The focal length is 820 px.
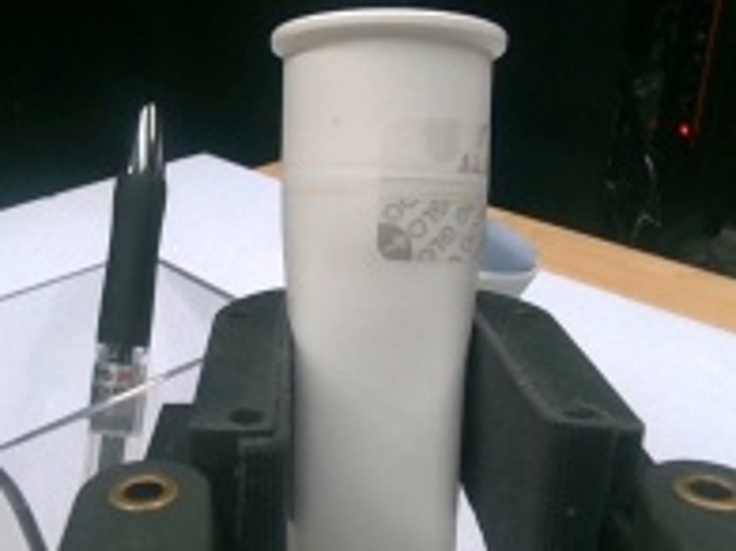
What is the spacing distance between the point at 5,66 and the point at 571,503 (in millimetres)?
962

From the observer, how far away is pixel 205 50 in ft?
3.79

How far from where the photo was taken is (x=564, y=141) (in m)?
1.60

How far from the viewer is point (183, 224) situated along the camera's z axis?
19.08 inches

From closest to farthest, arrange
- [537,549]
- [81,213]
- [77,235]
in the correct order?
1. [537,549]
2. [77,235]
3. [81,213]

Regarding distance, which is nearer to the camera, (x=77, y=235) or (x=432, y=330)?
(x=432, y=330)

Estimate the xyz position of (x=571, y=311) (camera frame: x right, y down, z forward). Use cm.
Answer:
(9.3, 1.7, 38.9)

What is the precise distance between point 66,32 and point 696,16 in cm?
147.1

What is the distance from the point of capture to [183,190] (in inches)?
21.31

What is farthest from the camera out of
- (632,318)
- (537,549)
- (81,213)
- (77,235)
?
(81,213)

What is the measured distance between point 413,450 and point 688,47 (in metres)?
2.04

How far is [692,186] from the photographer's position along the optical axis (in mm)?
2027

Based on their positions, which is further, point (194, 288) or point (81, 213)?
point (81, 213)

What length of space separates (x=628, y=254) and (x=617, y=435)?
0.43 m

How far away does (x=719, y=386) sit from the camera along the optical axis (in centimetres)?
33.1

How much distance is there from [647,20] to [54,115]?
138.9cm

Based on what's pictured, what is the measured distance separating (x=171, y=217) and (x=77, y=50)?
0.59 meters

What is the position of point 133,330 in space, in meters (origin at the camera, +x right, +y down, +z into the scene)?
(-0.052, 0.012, 0.177)

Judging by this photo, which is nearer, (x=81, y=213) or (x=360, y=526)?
(x=360, y=526)

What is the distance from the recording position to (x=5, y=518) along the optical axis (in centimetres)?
11.9

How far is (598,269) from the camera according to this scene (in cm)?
46.2

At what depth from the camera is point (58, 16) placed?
94.6 centimetres

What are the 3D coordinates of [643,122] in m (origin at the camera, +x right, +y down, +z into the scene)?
(0.584, -0.326, 1.837)
